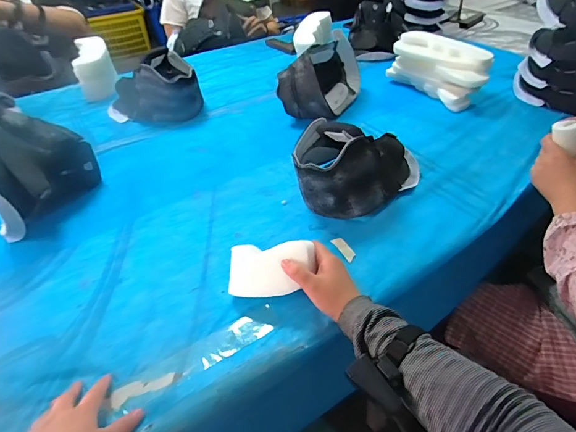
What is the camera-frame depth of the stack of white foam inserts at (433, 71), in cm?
102.8
